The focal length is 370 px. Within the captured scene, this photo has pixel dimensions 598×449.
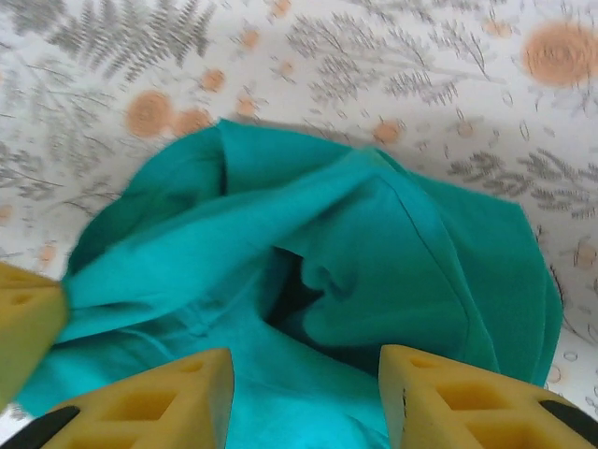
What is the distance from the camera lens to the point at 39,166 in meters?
0.292

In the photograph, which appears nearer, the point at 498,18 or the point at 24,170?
the point at 498,18

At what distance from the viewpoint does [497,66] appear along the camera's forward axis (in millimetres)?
237

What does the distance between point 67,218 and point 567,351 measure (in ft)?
1.115

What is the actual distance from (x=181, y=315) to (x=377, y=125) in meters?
0.173

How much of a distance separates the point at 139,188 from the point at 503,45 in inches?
9.95

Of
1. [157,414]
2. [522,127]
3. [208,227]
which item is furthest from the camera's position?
[522,127]

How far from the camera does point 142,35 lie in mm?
302

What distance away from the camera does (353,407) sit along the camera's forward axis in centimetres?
12.8

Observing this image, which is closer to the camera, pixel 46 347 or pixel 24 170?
pixel 46 347

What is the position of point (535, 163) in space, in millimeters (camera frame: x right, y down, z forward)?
(142, -37, 219)

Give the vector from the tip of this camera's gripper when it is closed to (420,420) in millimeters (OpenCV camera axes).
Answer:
(20, -1, -29)

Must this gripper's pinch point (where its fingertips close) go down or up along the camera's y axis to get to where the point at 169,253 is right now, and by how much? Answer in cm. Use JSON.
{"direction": "up", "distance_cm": 2.6}

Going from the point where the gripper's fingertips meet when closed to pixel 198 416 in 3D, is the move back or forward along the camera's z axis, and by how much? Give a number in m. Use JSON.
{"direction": "back", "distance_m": 0.027}

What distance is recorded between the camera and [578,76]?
0.741 feet

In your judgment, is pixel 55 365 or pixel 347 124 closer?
pixel 55 365

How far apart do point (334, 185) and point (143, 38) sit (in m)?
0.273

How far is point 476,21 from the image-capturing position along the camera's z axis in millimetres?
247

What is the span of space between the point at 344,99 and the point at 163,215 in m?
0.143

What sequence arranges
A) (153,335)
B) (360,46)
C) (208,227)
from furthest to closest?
1. (360,46)
2. (153,335)
3. (208,227)

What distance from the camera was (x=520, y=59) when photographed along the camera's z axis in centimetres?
23.5

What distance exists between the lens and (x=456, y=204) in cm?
18.7

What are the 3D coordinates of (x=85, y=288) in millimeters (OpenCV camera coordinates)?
(-77, 23, 129)

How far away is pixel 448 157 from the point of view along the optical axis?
0.230 meters

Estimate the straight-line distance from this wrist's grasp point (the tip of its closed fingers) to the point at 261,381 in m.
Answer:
0.052

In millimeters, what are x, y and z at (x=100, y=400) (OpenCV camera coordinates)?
(-37, 32, 66)

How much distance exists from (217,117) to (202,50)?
0.062 metres
